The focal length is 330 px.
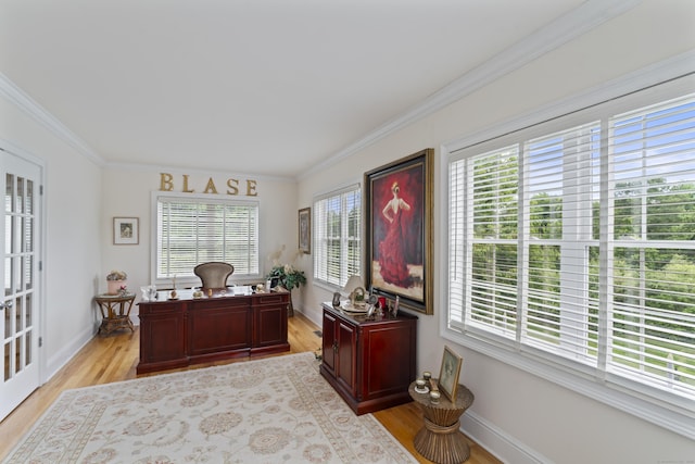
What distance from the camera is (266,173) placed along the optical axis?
6.08 m

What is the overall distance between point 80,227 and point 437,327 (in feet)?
15.0

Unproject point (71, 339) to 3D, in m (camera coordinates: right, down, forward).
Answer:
(-3.39, 1.32, 4.00)

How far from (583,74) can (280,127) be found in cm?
274

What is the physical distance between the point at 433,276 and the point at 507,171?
1040 millimetres

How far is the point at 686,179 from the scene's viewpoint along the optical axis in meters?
1.40

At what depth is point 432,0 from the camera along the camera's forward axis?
1.64 metres

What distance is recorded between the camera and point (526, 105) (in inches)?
80.2

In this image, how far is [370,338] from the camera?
9.03 ft

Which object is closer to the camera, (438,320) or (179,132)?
(438,320)

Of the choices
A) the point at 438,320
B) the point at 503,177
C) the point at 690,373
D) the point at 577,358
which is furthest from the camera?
the point at 438,320

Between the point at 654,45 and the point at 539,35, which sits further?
the point at 539,35

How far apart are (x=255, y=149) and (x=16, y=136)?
2324mm

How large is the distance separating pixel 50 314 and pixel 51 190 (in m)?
1.31

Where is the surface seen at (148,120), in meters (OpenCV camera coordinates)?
(-2.05, -1.15, 3.35)

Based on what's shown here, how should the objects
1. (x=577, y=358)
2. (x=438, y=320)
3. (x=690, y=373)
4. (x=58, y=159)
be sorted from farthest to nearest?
(x=58, y=159) → (x=438, y=320) → (x=577, y=358) → (x=690, y=373)

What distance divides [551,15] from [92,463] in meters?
3.84

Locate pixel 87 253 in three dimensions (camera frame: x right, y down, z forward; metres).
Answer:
(-3.60, 0.30, 4.52)

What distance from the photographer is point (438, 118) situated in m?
2.77

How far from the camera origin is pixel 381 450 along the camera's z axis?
227cm

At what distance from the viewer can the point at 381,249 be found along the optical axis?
350 cm

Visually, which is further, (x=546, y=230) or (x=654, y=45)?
(x=546, y=230)

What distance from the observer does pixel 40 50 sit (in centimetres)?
209
